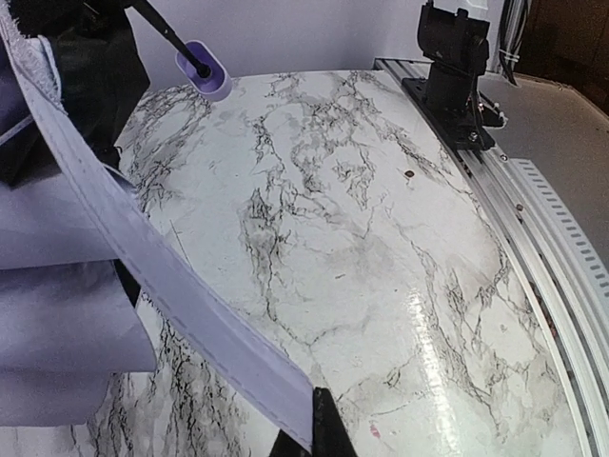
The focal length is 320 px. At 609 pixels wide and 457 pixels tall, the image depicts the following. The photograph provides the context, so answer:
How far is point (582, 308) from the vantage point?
0.677 feet

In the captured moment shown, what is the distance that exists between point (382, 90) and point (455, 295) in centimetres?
34.4

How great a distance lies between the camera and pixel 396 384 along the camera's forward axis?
0.595ft

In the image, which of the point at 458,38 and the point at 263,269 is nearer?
the point at 263,269

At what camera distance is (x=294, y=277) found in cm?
23.4

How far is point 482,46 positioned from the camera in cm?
29.6

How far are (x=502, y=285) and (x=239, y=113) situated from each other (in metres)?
0.36

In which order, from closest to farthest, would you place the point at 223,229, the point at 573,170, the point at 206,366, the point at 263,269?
the point at 206,366 → the point at 263,269 → the point at 223,229 → the point at 573,170

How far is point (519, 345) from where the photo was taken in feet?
0.63

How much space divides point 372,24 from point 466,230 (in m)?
0.45

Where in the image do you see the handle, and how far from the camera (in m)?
(205,69), 0.214 m

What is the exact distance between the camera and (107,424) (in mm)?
157

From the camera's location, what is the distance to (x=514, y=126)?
397 mm

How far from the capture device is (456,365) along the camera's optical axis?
187mm

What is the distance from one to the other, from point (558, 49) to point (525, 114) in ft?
8.15

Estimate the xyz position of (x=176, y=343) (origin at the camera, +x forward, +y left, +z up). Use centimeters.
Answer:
(19.9, 9.2, -7.4)

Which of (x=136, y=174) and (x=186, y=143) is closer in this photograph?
(x=136, y=174)

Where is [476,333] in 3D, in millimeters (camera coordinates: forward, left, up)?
(200, -118, -70)
